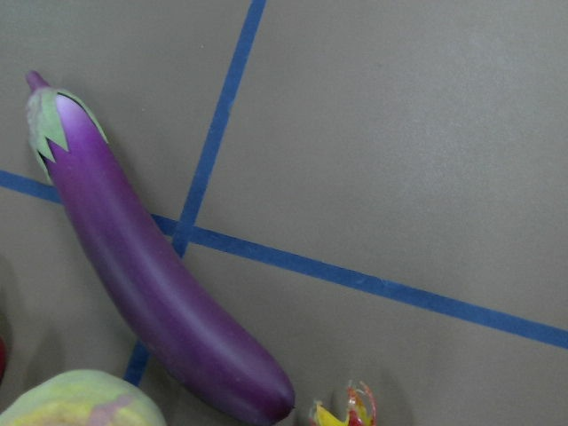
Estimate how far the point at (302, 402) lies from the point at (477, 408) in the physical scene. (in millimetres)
94mm

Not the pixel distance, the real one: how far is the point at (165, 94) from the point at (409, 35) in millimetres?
163mm

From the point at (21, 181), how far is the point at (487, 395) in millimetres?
301mm

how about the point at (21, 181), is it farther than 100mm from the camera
yes

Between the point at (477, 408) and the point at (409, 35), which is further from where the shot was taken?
the point at (409, 35)

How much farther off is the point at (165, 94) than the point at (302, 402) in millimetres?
41mm

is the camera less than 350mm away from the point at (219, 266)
yes

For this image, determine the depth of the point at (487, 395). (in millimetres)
221mm

